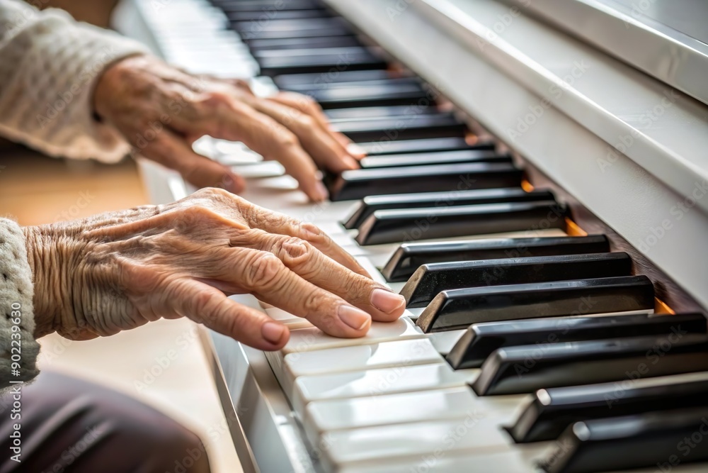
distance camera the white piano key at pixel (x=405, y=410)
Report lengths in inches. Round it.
14 in
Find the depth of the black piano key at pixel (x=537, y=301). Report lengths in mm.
390 mm
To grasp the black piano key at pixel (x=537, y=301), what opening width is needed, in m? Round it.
0.01 m
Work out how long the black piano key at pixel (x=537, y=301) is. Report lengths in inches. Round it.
3 in
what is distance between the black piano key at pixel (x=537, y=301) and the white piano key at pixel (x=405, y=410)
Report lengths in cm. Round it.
7 cm
